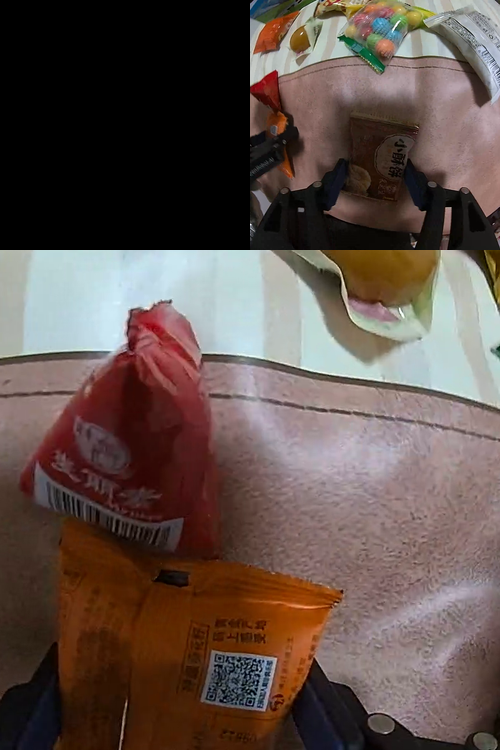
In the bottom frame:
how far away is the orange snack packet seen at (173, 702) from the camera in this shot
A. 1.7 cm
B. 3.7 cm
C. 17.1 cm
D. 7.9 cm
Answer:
D. 7.9 cm
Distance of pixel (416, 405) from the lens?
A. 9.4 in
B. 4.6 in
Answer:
B. 4.6 in
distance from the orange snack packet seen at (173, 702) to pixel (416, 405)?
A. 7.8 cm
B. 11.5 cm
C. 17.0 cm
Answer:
B. 11.5 cm
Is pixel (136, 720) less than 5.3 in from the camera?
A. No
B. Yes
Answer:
B. Yes
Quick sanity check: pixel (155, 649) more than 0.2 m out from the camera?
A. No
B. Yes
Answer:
A. No
